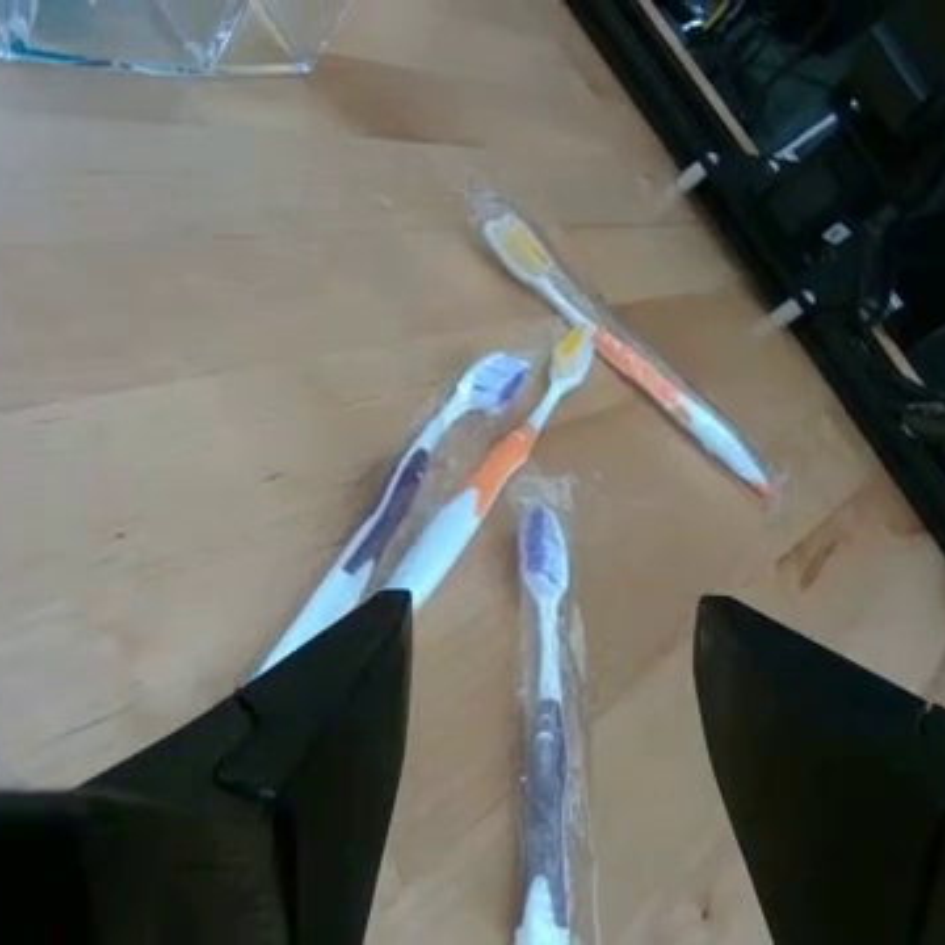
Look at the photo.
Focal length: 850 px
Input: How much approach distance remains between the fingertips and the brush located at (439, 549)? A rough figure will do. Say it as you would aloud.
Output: one hundred thirty-five millimetres
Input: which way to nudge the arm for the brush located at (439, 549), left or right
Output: left
